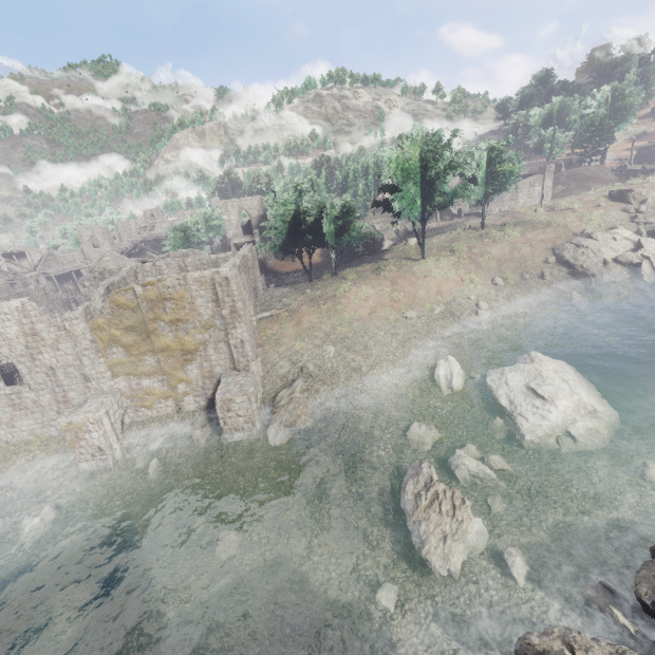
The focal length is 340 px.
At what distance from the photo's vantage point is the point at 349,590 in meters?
12.8

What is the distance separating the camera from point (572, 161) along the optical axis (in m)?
67.2

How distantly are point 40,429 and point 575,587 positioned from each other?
3096 centimetres

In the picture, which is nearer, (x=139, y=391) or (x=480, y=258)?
(x=139, y=391)

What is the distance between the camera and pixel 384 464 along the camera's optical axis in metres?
17.9

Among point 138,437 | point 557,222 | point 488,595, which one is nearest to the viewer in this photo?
point 488,595

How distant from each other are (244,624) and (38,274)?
70.0 m

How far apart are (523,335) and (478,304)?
5.15 metres

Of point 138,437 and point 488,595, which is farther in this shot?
point 138,437

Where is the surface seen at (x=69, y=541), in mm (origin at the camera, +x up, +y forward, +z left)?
(-11010, 17245, 13298)

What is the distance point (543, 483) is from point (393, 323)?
1674 cm

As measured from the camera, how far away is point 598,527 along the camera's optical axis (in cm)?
1331

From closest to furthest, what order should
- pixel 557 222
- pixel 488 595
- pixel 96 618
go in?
pixel 488 595 < pixel 96 618 < pixel 557 222

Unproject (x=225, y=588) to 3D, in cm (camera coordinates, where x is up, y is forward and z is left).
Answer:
(-1074, 1384, 419)

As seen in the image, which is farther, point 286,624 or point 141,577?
point 141,577

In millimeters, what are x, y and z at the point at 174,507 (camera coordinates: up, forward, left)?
(-9635, 17996, 8169)

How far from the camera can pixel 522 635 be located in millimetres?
9784

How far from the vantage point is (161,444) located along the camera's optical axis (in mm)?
22133

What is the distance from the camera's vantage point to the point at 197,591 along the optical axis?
14.0 metres

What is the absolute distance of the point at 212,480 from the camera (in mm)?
19126

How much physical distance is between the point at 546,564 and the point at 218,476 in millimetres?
15768

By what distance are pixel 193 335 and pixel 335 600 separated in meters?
16.8

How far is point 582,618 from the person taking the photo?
1059 cm
